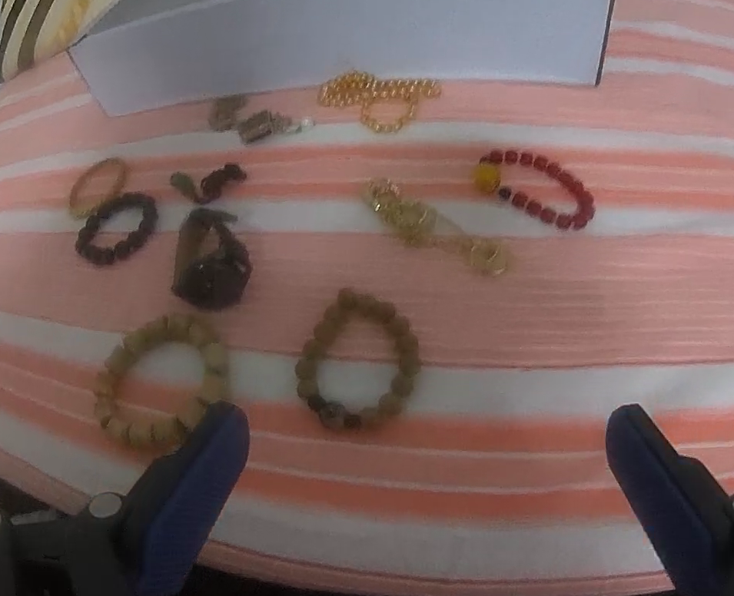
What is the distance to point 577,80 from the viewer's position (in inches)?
12.55

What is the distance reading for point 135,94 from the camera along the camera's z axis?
397 mm

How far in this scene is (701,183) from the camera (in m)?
0.25

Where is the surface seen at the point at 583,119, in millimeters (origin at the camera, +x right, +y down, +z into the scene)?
(157, -131, 302)

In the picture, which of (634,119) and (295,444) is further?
(634,119)

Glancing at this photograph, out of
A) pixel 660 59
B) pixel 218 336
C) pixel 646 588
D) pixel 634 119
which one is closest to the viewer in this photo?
pixel 646 588

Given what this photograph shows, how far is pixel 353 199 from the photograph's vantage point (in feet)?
0.98

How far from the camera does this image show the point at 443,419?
0.717 feet

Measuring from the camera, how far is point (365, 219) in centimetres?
28.9

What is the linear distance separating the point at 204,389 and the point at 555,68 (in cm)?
33.3

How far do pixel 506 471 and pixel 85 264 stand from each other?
0.32m

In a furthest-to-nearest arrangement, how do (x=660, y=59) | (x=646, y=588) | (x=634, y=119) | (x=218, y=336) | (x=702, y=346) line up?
(x=660, y=59) > (x=634, y=119) > (x=218, y=336) > (x=702, y=346) > (x=646, y=588)

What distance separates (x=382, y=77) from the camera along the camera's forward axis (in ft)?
1.16

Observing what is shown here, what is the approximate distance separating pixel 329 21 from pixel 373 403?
0.899 feet

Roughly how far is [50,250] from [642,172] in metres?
0.47

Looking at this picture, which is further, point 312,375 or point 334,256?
point 334,256

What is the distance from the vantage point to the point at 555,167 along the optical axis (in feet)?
0.91

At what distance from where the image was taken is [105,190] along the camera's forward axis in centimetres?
36.3

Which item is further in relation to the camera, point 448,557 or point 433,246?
point 433,246

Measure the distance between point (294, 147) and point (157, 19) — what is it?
0.17 m

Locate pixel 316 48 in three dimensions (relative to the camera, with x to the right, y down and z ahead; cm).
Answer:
(-4.5, -19.6, 33.7)

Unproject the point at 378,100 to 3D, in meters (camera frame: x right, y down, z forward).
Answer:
(0.006, -0.151, 0.342)

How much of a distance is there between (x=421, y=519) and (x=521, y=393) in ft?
0.25
